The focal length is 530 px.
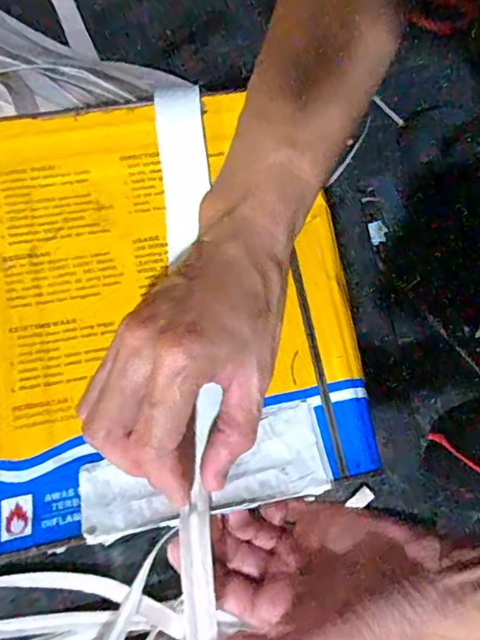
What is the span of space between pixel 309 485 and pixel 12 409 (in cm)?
16.6

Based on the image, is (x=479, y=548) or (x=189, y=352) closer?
(x=189, y=352)

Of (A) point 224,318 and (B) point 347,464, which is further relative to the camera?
(B) point 347,464

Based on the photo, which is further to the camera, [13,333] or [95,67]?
[95,67]

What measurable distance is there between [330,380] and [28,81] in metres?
0.508

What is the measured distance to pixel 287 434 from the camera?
0.289m

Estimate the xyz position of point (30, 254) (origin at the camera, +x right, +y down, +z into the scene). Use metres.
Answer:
(-0.120, -0.038, 0.333)

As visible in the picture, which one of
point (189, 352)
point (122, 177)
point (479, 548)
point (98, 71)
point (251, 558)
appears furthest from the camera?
point (98, 71)

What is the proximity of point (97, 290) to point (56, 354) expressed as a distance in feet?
0.142

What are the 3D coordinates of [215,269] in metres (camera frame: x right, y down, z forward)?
(-0.010, -0.025, 0.265)

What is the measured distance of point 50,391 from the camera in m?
0.309

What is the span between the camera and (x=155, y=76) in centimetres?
63.1

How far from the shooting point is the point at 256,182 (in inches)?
11.26

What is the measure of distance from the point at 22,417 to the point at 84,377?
0.121ft

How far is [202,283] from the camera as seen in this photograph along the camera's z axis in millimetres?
261

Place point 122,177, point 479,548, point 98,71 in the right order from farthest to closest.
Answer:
point 98,71 > point 122,177 > point 479,548

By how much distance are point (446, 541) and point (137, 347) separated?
0.630 ft

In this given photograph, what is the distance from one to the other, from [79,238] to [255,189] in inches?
4.60

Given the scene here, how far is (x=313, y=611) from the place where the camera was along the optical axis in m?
0.267

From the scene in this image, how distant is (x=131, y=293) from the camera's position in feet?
1.069

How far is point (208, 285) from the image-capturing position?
0.260m

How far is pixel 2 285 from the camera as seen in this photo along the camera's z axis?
1.074 ft

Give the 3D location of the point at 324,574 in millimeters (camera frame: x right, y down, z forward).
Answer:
(47, 139, 282)
